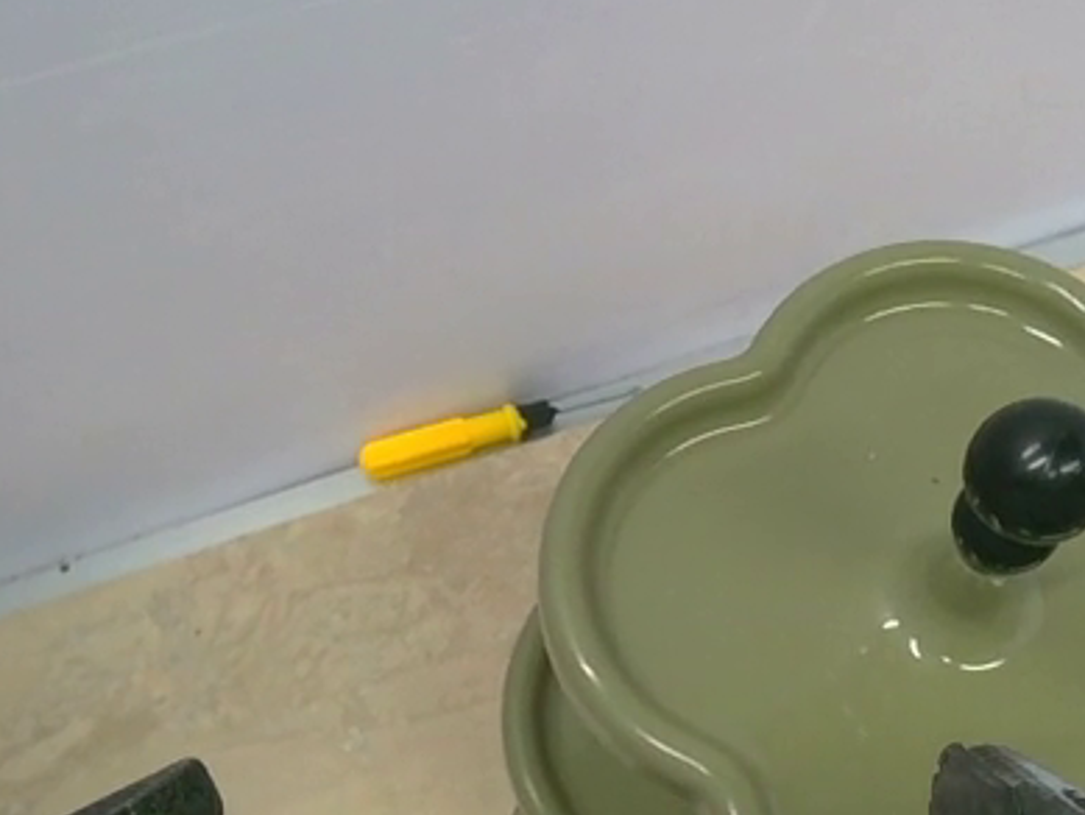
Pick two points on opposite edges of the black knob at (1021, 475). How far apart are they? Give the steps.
Physical size: about 2.8 cm
Opposite edges: (982, 425), (1069, 538)
Size in pixels = sqrt((1069 - 982)^2 + (538 - 425)^2) = 143 px
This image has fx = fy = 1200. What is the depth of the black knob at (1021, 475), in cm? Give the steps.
Depth = focal length * physical size / size in pixels = 1200 * 2.8 / 143 = 23.5 cm
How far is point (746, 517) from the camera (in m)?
0.306
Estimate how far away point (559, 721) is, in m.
0.396
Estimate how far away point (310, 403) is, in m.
0.568
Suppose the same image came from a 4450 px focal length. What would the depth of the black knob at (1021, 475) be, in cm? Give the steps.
Depth = focal length * physical size / size in pixels = 4450 * 2.8 / 143 = 87.1 cm
